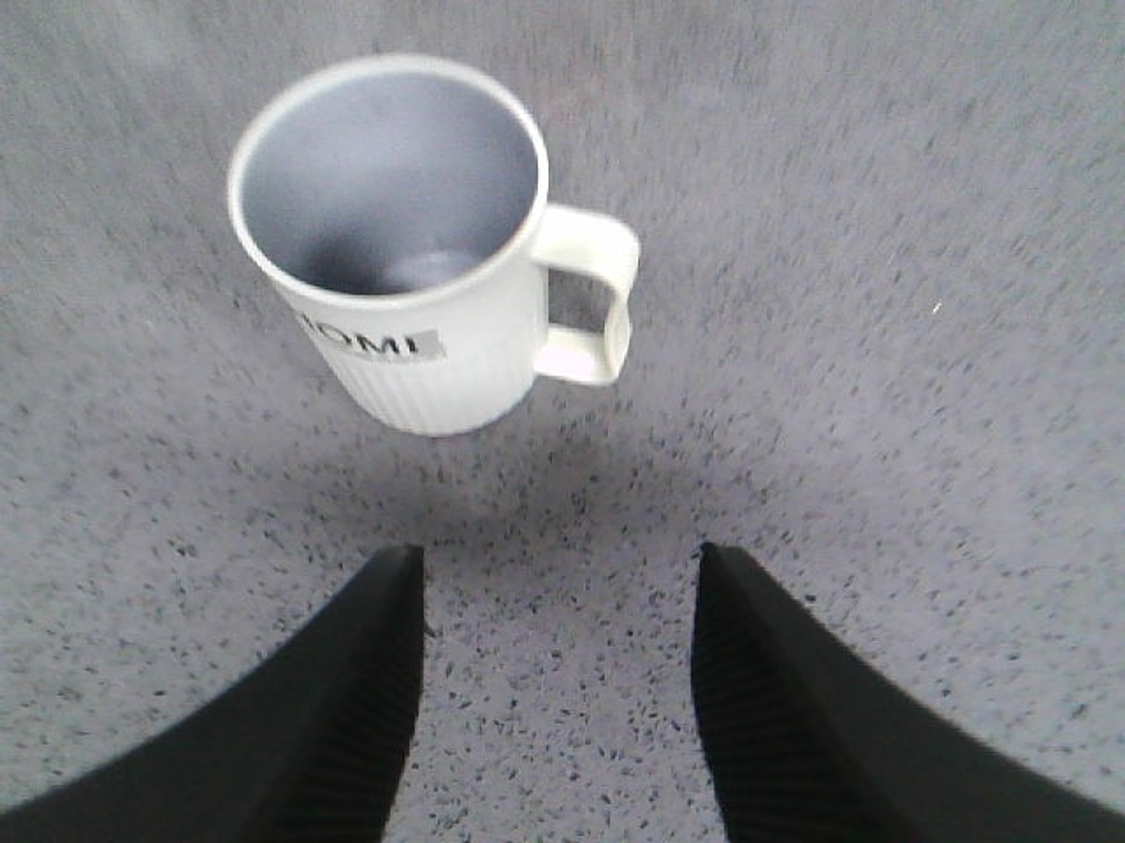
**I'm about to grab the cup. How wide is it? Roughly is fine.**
79 millimetres.

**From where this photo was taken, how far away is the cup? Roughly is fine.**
294 millimetres.

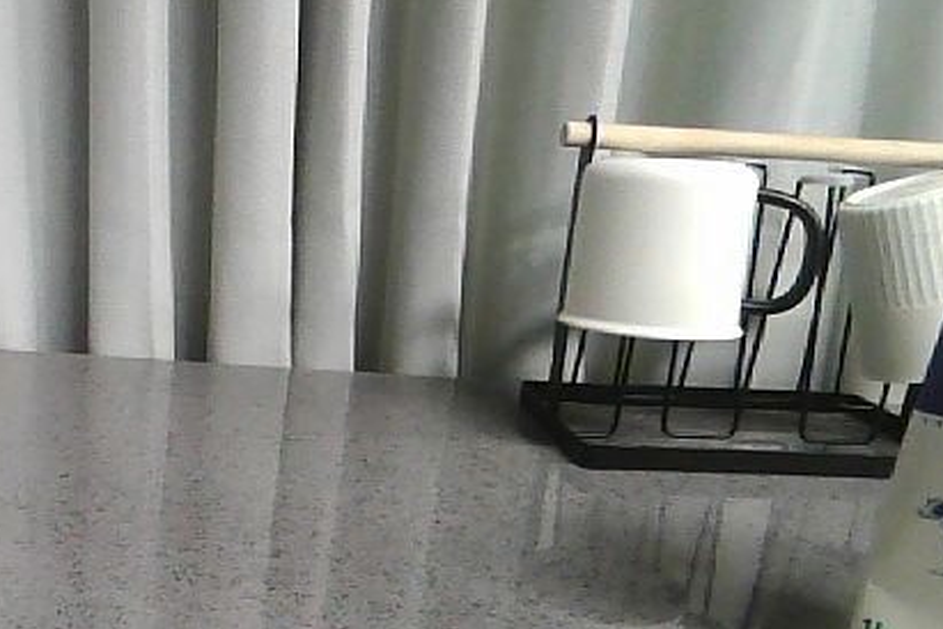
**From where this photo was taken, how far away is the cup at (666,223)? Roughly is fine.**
564 millimetres.

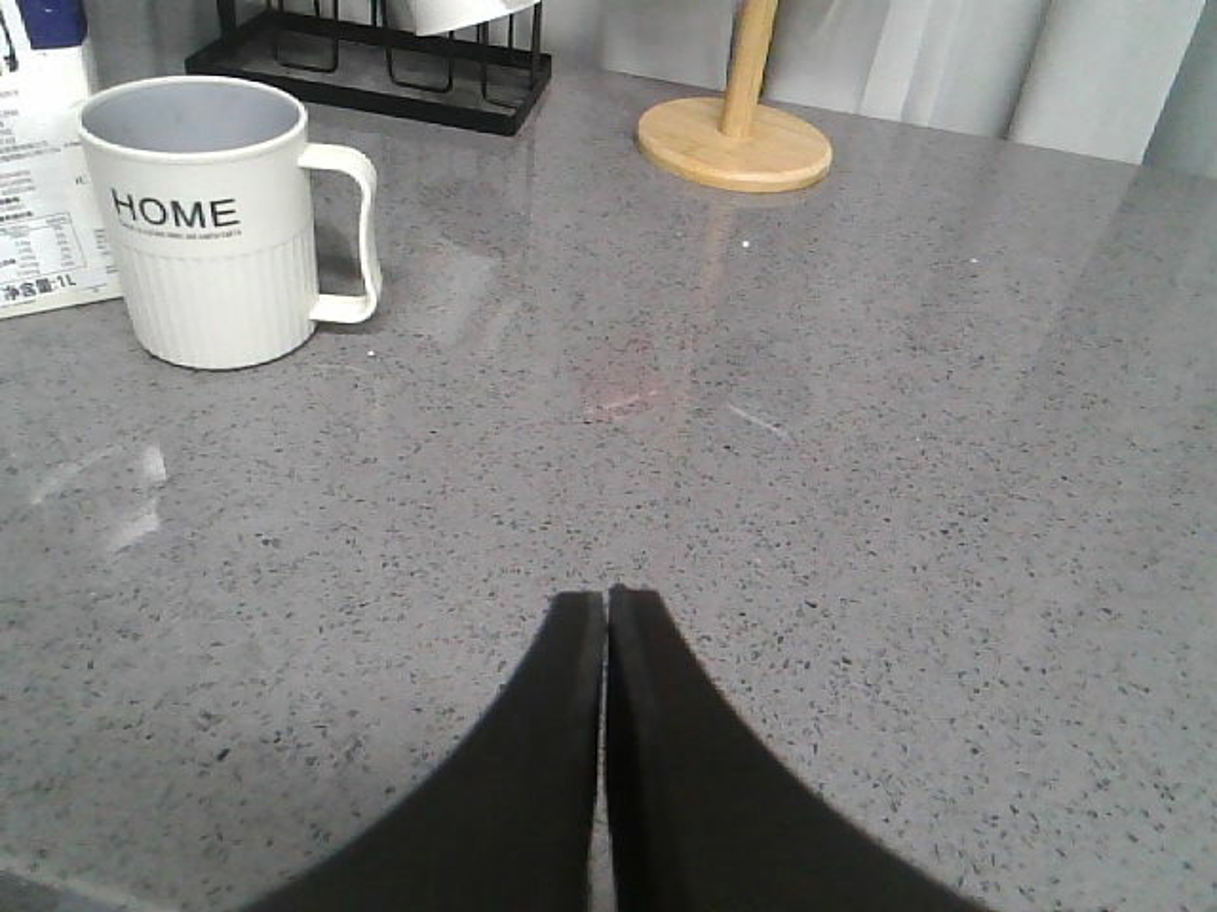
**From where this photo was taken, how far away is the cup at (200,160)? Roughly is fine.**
338 millimetres.

